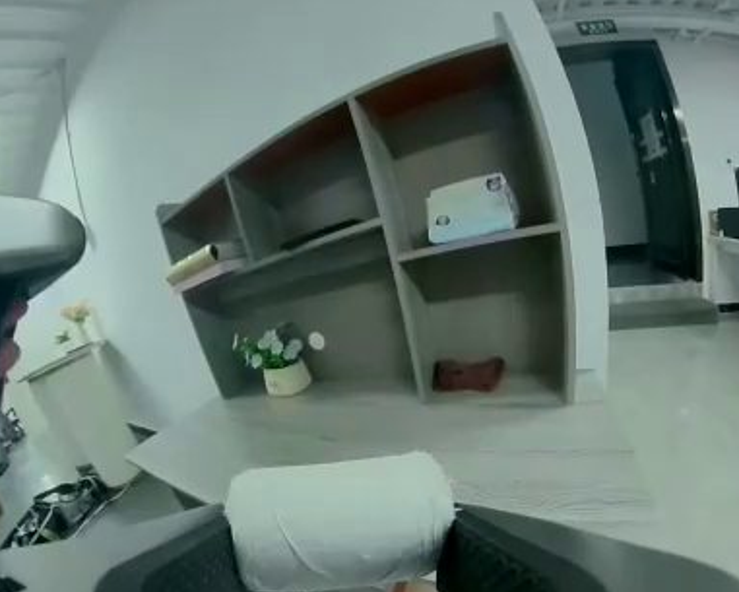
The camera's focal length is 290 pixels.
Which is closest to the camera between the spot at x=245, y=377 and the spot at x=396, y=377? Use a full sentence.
Between the spot at x=396, y=377 and the spot at x=245, y=377, the nearer to the camera turns out to be the spot at x=396, y=377.

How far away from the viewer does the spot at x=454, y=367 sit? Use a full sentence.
From the lens, the spot at x=454, y=367 is about 537 mm away.

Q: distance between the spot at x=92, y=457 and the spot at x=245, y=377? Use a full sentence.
Measured point to point, the spot at x=92, y=457 and the spot at x=245, y=377 are 1205 mm apart.

